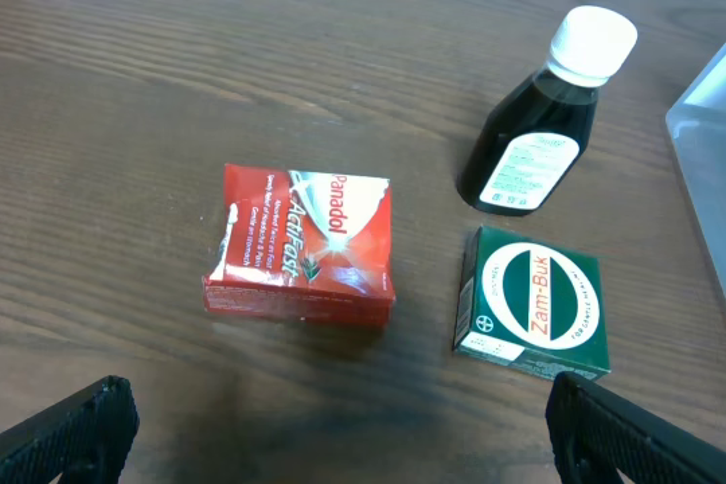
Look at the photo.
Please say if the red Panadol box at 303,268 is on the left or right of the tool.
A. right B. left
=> B
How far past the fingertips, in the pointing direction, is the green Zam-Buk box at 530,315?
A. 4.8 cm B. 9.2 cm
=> B
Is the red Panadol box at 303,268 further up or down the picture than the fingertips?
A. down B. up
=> B
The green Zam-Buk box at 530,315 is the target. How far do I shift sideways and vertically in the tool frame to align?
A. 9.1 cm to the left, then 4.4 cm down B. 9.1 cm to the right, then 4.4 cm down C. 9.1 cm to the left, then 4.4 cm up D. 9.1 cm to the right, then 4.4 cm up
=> B
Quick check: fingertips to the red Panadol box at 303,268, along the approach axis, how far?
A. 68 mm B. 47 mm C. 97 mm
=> C
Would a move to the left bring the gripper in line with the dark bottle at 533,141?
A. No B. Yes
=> A
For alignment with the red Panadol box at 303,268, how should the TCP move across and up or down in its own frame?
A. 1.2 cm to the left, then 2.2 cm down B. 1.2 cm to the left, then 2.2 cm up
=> A
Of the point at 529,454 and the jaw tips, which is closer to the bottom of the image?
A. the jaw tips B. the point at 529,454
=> B
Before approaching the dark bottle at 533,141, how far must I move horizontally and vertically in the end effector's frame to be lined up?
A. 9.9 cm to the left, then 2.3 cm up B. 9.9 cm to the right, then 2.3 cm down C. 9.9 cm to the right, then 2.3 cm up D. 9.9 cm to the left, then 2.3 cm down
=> C
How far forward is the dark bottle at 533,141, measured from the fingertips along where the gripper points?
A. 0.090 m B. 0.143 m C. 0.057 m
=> B
